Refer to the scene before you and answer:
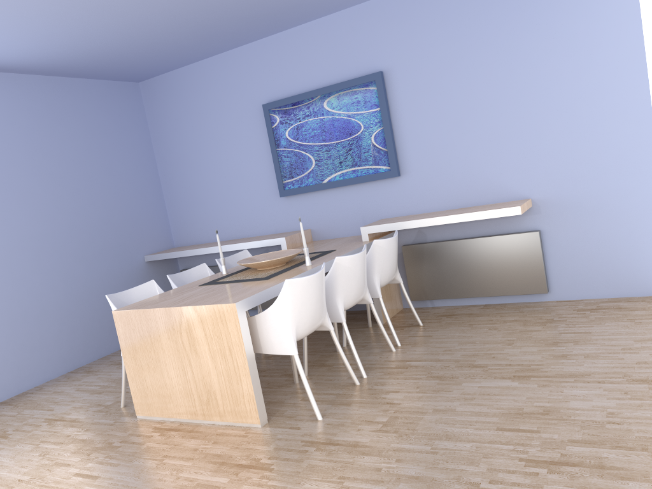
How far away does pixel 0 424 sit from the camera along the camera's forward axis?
403 cm

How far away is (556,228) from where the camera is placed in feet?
14.5

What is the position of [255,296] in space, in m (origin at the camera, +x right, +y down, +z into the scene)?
(-0.40, 0.30, 3.21)

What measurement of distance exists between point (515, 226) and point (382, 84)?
5.33 feet

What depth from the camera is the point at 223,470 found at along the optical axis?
2.73 m

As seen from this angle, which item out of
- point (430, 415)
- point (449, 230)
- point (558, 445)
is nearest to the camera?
point (558, 445)

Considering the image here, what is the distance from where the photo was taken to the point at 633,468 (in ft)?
7.03

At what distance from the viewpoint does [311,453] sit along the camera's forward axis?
274 centimetres

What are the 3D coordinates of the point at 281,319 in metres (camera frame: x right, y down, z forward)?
(-0.25, 0.41, 3.13)

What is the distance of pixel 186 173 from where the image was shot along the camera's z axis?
20.1ft

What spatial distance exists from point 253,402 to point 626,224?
300cm

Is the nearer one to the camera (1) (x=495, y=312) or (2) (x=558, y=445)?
(2) (x=558, y=445)

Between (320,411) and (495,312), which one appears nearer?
(320,411)

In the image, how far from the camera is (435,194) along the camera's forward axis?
4.83 m

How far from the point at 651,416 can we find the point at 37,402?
4.17 meters

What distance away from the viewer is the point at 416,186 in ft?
16.1

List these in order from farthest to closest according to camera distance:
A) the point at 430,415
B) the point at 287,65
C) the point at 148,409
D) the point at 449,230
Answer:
1. the point at 287,65
2. the point at 449,230
3. the point at 148,409
4. the point at 430,415

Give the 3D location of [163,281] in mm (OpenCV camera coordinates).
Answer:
(-1784, 410, 6216)

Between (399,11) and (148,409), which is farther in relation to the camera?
(399,11)

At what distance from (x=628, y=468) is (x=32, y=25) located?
4345 mm

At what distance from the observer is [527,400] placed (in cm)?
287

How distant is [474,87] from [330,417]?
2.85m

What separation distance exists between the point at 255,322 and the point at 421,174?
2.29 meters
